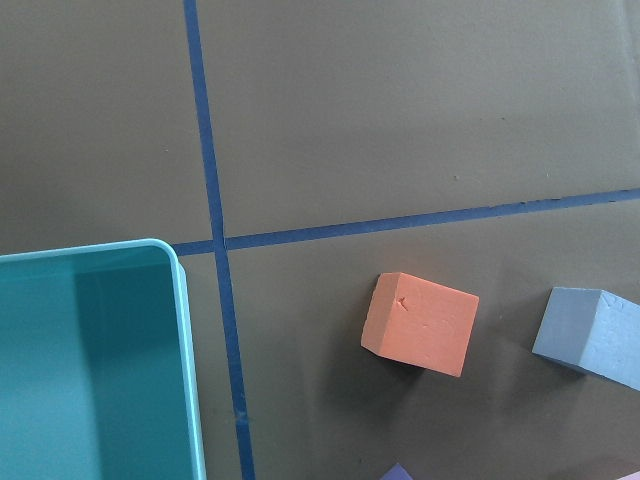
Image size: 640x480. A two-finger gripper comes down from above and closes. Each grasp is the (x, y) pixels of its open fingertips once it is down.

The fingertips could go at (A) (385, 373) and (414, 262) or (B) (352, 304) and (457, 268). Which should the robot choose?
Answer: A

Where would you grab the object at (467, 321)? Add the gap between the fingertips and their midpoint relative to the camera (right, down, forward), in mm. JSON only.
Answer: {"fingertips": [[388, 368], [454, 279]], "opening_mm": 87, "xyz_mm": [79, 63, 363]}

